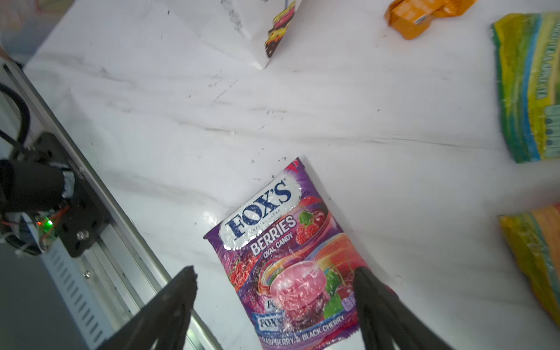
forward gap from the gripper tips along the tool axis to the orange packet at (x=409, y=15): 0.194 metres.
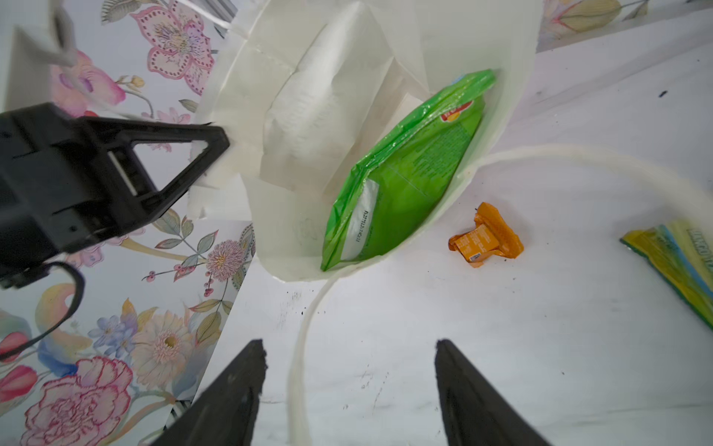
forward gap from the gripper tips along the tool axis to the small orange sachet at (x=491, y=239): 0.191 metres.
